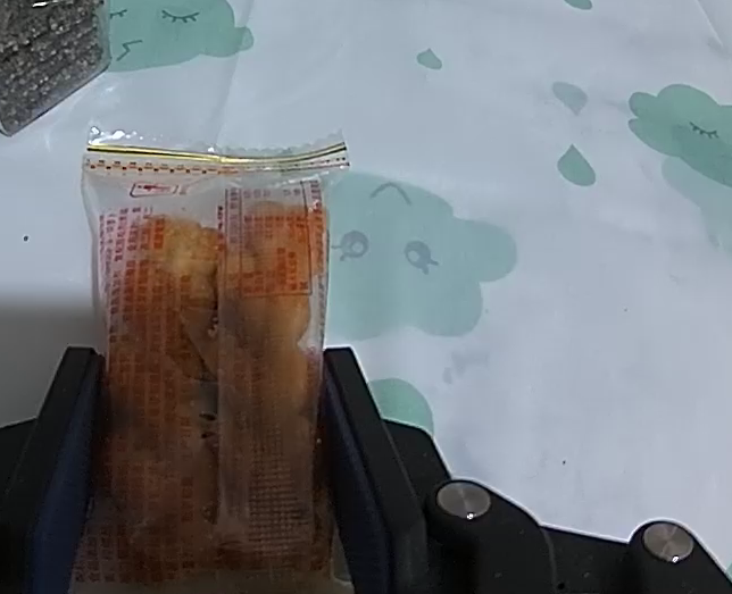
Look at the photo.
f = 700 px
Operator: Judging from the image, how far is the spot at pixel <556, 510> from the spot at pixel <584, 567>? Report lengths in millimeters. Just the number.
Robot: 49
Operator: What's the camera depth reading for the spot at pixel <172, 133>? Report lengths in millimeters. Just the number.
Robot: 158
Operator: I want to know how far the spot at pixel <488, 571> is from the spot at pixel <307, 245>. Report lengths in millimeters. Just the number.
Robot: 69
